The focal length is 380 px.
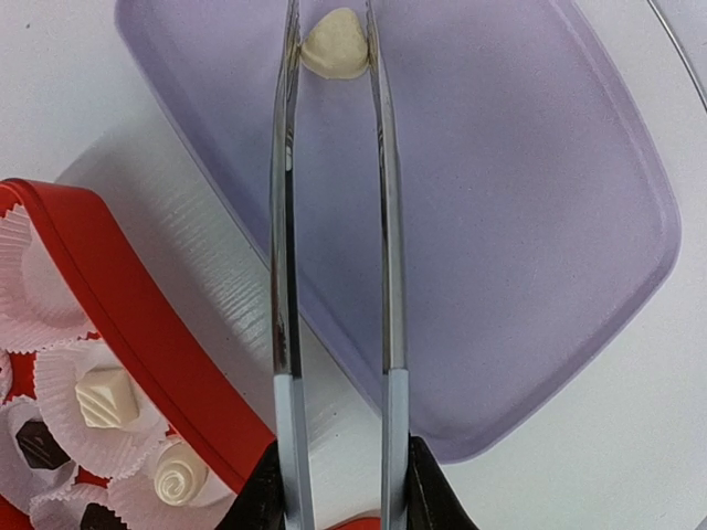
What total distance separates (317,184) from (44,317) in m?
0.153

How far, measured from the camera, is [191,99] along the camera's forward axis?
5.99 inches

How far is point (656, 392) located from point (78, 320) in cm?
36.3

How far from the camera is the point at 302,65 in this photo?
0.155 metres

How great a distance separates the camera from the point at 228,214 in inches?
6.36

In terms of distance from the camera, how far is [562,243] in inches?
7.01

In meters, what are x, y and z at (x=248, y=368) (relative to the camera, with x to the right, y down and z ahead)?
(-0.046, 0.048, 0.170)

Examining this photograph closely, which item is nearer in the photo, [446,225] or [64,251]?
[64,251]

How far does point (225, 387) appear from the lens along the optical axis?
0.531 feet

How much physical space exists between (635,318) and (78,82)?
349mm

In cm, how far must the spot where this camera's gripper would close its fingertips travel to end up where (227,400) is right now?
7.9

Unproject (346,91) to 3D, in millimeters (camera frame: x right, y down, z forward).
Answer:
(0, -79, 159)

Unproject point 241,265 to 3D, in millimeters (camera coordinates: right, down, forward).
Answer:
(-46, 0, 164)

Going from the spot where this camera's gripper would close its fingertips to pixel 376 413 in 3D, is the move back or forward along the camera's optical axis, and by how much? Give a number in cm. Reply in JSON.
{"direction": "forward", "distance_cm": 8.5}

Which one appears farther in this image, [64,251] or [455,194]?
[455,194]

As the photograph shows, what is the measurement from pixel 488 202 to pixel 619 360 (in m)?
0.142

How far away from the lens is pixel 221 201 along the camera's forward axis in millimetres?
160

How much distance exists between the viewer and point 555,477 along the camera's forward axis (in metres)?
0.199

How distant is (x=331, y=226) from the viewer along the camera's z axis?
16.5 centimetres

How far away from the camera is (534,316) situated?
180 millimetres

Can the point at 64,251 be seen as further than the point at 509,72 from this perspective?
No

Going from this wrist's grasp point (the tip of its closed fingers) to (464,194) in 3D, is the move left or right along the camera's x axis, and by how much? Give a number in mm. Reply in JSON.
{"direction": "right", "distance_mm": 56}

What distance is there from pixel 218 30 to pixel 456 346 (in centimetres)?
19.1

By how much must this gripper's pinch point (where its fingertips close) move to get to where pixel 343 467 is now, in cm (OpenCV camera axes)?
(-0.1, 5.4, 8.7)

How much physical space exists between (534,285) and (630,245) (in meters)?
0.077
